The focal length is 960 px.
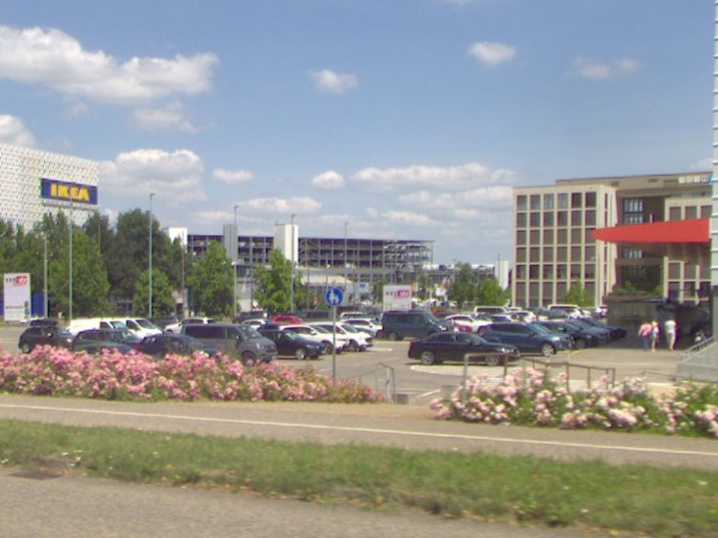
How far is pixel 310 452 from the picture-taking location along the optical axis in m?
9.45

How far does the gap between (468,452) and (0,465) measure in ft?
15.6

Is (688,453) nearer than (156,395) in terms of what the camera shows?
Yes

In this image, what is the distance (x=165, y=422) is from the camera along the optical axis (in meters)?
12.1

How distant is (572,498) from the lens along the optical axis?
305 inches

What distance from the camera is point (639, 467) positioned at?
30.3 ft

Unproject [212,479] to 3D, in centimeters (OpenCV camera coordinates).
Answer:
(-133, 183, 859)

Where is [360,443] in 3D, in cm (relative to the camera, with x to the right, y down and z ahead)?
(-1, 177, 1033)

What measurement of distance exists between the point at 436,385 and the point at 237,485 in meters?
27.0

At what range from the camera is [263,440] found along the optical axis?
1006 centimetres

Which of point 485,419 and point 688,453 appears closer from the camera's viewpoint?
point 688,453

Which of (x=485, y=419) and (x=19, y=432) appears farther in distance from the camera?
(x=485, y=419)

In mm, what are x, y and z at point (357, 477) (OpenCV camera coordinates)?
(-43, 1725, 8358)

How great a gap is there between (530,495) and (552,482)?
50cm

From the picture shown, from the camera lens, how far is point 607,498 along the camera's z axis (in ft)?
25.6

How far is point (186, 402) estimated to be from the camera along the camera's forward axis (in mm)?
15862

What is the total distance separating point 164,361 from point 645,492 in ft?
42.0

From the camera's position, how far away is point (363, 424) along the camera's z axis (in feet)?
41.2

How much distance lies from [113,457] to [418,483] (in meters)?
3.05

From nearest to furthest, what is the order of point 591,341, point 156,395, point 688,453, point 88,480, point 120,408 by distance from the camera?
point 88,480 < point 688,453 < point 120,408 < point 156,395 < point 591,341

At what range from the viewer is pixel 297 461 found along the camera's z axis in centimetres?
879

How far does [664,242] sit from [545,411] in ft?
141

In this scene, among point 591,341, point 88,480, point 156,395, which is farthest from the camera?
point 591,341
